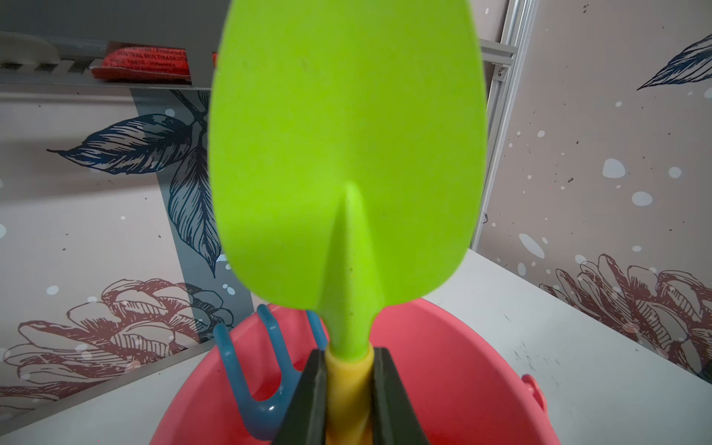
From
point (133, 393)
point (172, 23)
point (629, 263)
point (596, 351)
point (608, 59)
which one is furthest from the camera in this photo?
point (629, 263)

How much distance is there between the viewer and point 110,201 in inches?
12.04

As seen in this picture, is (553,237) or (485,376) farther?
(553,237)

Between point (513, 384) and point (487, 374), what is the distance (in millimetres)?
17

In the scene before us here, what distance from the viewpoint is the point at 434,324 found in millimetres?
204

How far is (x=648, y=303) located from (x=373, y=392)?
2.131ft

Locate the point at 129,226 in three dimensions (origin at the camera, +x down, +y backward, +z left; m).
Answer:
(0.011, -0.323, 0.287)

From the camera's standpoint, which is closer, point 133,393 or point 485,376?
point 485,376

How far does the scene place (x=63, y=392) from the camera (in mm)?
329

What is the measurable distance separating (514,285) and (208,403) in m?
0.570

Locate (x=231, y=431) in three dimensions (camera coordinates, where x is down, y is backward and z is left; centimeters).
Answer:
(12.6, -15.7, 7.6)

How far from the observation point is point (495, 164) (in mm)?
619

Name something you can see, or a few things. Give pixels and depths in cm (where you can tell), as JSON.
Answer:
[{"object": "green shovel", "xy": [347, 154]}, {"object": "pink bucket", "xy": [454, 369], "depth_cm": 19.3}]

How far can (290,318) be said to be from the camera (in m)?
0.207

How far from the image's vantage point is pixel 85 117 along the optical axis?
0.272 m

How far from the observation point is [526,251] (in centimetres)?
60.4

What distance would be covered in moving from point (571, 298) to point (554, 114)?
1.205 ft

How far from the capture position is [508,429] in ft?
0.499
